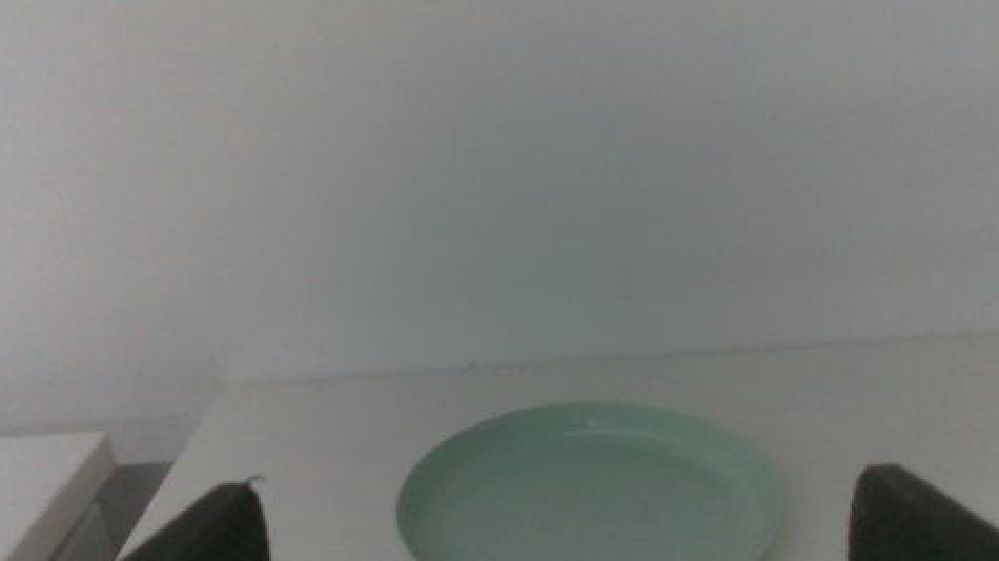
For alignment with the mint green bowl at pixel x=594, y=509, the direction of travel is right.
The depth of the mint green bowl is 47.8 centimeters.
